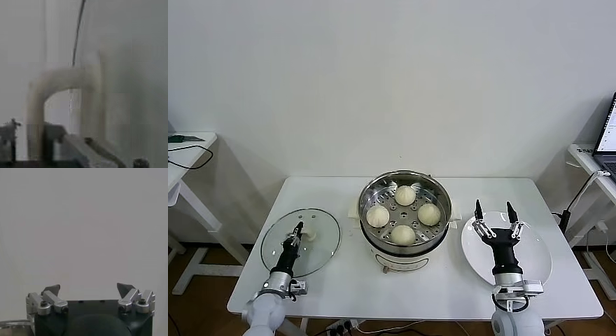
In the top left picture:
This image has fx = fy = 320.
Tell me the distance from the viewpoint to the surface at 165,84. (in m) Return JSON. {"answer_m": 0.190}
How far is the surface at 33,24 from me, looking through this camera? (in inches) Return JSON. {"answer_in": 21.1}
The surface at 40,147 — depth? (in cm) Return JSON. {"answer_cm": 21.7}
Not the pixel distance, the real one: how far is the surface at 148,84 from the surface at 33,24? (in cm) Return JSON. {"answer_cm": 36.6}
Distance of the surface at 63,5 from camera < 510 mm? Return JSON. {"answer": true}
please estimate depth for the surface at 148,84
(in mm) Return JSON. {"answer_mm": 207}
